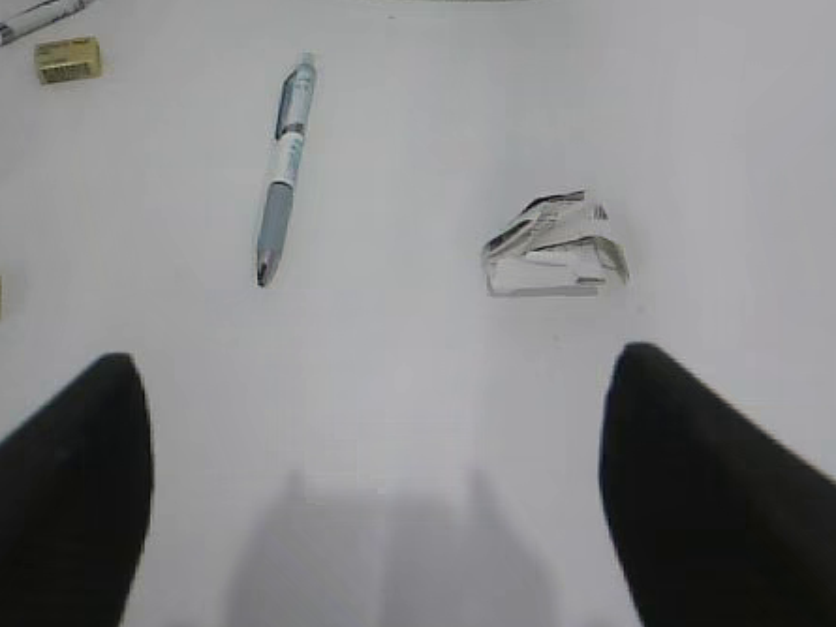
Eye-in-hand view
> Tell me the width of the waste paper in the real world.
The waste paper: about 5.7cm.
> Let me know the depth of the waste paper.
40.4cm from the camera.
